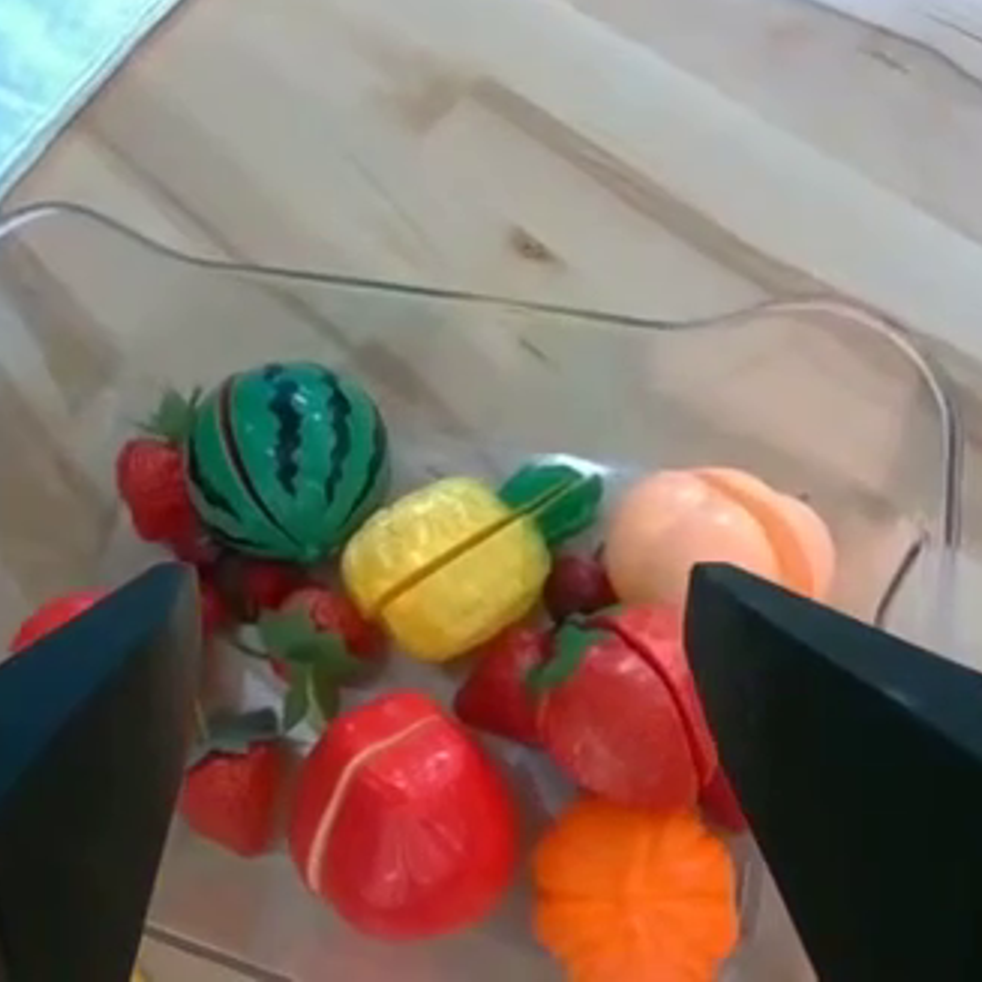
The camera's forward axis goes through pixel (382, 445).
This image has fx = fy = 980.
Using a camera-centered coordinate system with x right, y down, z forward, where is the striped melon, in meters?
-0.024, -0.001, 0.278
